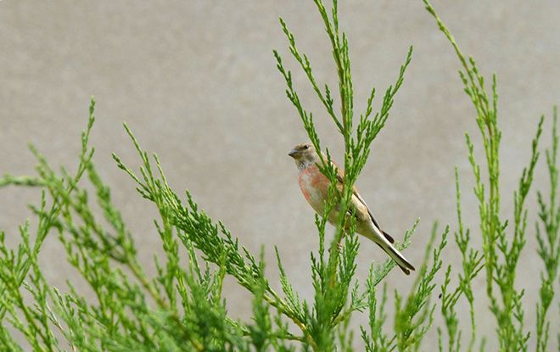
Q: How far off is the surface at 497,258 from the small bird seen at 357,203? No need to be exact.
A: Around 12 in.
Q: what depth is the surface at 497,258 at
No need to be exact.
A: Around 22 in.
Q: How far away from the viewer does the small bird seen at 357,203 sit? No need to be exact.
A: Around 34 in.
